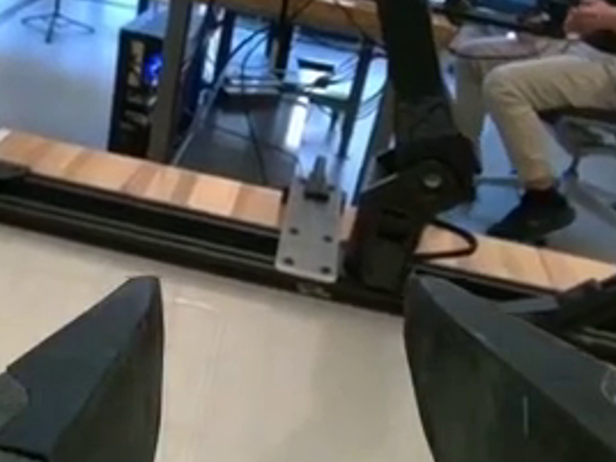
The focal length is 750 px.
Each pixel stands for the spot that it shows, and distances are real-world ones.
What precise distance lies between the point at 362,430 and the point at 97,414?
0.447m

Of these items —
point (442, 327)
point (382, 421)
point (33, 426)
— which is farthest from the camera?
point (382, 421)

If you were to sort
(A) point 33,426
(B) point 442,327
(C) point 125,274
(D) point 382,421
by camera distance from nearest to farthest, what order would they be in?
(A) point 33,426 < (B) point 442,327 < (D) point 382,421 < (C) point 125,274

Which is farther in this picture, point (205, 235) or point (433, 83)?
point (205, 235)

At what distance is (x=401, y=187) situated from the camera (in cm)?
57.7

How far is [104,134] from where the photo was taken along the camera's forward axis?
110.58 inches

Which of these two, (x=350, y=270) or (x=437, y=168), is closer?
(x=437, y=168)

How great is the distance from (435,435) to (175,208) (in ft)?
1.941

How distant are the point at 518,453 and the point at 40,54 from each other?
3.701 m

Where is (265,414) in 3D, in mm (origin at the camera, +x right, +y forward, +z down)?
(-29, 488, 118)

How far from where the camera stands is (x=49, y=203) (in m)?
0.633

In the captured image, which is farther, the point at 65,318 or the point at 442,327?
the point at 65,318

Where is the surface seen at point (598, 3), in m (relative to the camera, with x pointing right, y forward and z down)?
(0.686, 1.829, -0.544)

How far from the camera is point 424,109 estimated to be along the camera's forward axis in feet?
1.847

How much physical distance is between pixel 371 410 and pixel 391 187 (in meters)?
0.166

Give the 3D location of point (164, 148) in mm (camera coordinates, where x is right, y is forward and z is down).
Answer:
(-403, 2038, -231)

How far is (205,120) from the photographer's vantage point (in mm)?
2902

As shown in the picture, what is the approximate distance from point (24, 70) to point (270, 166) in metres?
1.344

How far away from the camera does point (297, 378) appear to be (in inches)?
20.81

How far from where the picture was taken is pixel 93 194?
65.6cm

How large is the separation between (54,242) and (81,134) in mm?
2292

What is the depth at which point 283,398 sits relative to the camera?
1.660 feet

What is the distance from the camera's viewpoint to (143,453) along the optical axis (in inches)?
3.56
